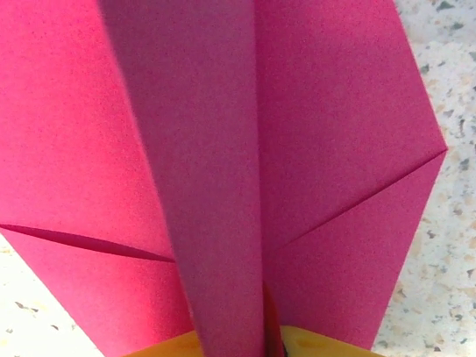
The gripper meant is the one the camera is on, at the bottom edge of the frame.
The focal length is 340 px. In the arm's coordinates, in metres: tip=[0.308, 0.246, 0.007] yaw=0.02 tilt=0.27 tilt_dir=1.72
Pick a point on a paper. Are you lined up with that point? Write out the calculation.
Paper: pixel (114, 182)
Where the gripper would land: (250, 341)
Offset right in the image ~ -0.032 m
Offset up in the image ~ 0.045 m
Image right, in the arm's axes = (cos(yaw), sin(yaw)) = (cos(0.02), sin(0.02)) = (1.000, 0.020)
Image up, in the arm's axes = (-sin(yaw), cos(yaw)) = (-0.020, 1.000)
Move = offset right * image right + offset up * image up = -0.032 * (1.000, 0.020) + 0.045 * (-0.020, 1.000) = (-0.033, 0.044) m
New position = tip + move = (0.308, 0.246) + (-0.033, 0.044) = (0.275, 0.290) m
Length of the move = sqrt((-0.033)**2 + 0.044**2) = 0.055 m
Lined up (within 0.02 m)? 0.055 >= 0.02, so no
